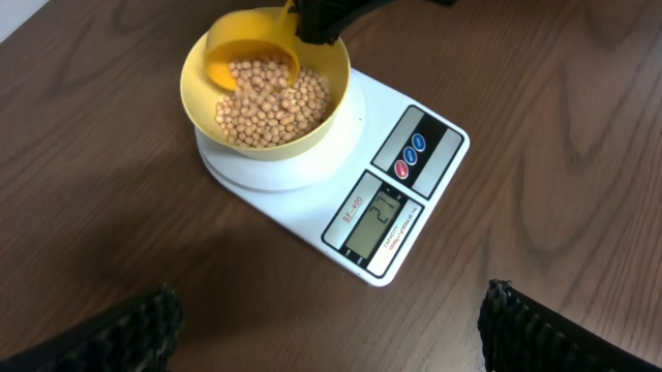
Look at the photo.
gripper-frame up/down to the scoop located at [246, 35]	6.3 cm up
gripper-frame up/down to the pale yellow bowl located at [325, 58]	4.7 cm up
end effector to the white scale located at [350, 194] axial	16.3 cm
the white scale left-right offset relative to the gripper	1.3 cm to the right
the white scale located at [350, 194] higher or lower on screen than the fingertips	higher
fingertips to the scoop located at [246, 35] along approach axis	20.3 cm
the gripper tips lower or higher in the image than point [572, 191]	lower
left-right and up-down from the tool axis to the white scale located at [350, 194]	1.3 cm to the right; 5.0 cm down
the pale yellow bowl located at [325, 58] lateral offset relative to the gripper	0.6 cm to the left
